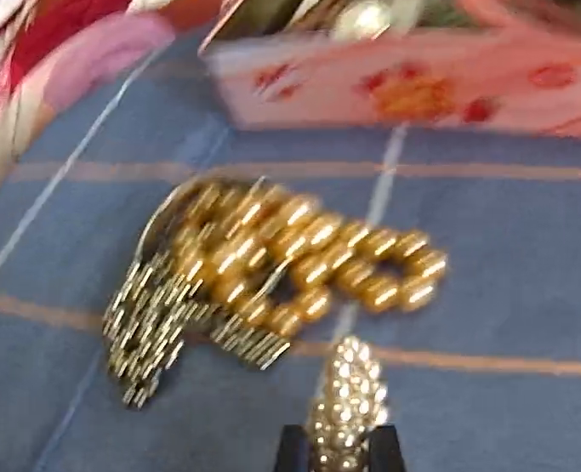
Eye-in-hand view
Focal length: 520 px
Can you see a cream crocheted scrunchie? no
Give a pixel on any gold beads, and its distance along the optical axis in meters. (314, 258), 0.174 meters
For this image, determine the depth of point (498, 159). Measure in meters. The depth is 0.202 meters.
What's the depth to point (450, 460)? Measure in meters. Somewhere near 0.126 meters.
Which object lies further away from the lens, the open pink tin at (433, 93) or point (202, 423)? The open pink tin at (433, 93), I'd say.
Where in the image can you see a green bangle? I don't see any green bangle in this image.
